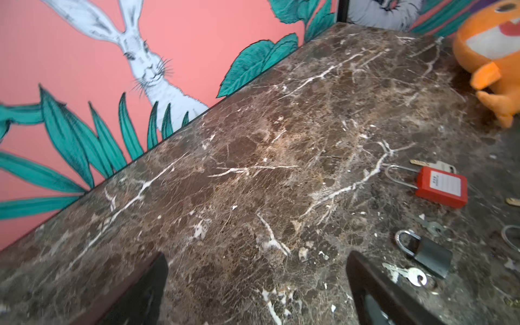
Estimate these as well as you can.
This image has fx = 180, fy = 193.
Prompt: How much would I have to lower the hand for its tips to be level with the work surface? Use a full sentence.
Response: The tool tip's height over the work surface is 170 millimeters.

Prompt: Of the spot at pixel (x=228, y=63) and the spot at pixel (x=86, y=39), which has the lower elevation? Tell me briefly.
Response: The one that's lower is the spot at pixel (x=228, y=63).

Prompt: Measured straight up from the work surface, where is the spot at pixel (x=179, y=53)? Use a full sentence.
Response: Measured up from the work surface, the spot at pixel (x=179, y=53) is at 124 millimeters.

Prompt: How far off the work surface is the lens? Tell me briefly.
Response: The lens's height over the work surface is 272 millimeters.

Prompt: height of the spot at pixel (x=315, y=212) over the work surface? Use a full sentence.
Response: Measured up from the work surface, the spot at pixel (x=315, y=212) is at 0 millimeters.

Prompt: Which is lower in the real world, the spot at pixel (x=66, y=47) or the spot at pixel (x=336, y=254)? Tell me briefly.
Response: The one that's lower is the spot at pixel (x=336, y=254).

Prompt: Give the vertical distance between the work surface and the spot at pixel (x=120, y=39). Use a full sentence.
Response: Measured up from the work surface, the spot at pixel (x=120, y=39) is at 187 millimeters.

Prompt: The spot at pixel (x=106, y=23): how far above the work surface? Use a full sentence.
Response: Relative to the work surface, the height of the spot at pixel (x=106, y=23) is 214 millimeters.

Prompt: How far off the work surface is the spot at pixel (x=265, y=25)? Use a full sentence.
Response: Measured up from the work surface, the spot at pixel (x=265, y=25) is at 86 millimeters.

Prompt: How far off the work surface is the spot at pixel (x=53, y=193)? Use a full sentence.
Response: Measured up from the work surface, the spot at pixel (x=53, y=193) is at 17 millimeters.

